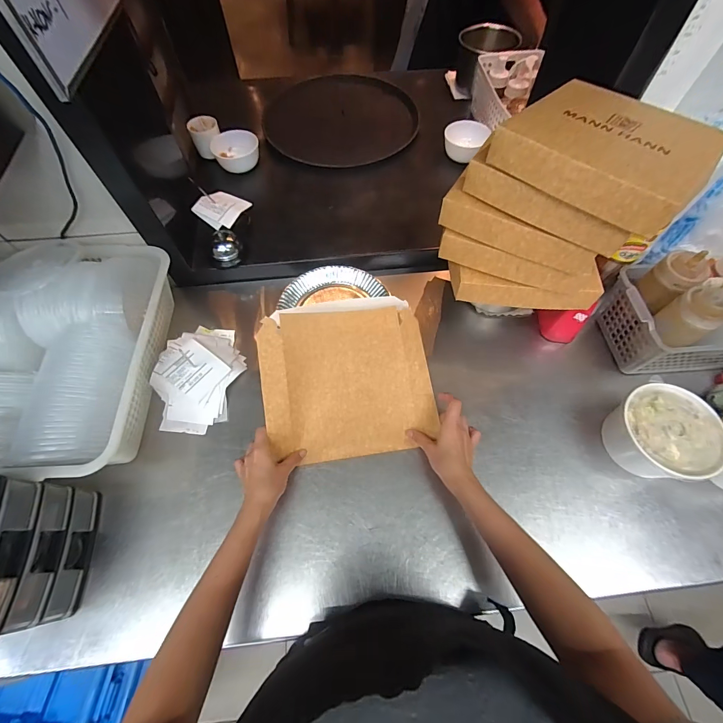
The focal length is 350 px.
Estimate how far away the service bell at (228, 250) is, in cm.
68.5
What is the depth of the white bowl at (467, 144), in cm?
81.8
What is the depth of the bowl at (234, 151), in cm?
82.2
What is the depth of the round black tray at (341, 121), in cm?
90.7
